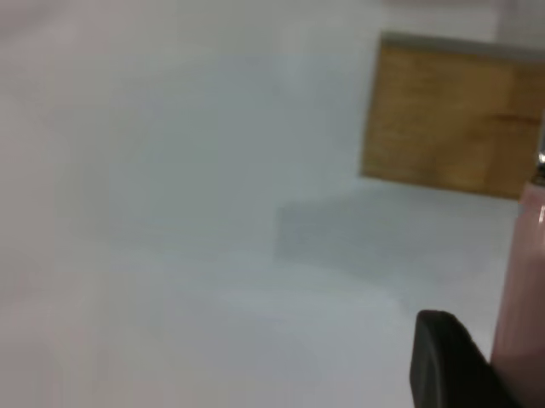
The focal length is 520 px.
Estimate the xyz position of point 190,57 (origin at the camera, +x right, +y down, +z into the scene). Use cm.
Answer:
(-2.6, -5.2, 17.7)

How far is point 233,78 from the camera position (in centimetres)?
17.7

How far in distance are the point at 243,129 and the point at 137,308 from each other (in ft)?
0.308

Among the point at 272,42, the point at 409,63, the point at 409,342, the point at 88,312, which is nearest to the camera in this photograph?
the point at 409,63

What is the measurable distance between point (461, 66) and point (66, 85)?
136 mm

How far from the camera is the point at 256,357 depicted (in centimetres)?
21.9

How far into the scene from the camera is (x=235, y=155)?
188 mm

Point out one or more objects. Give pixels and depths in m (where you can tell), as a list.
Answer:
- block (443, 119): 0.141 m
- pink spoon (521, 289)

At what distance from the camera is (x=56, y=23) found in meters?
0.183

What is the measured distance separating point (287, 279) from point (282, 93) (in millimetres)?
72

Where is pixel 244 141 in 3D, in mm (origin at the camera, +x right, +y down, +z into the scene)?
(-8, -24, 185)

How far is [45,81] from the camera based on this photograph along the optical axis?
0.192 meters

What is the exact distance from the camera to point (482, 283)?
0.611 ft

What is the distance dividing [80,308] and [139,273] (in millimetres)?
36

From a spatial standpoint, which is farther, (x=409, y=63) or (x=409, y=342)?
(x=409, y=342)

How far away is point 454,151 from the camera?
14.4 centimetres

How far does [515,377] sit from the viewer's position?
117 millimetres

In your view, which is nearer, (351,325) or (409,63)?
(409,63)
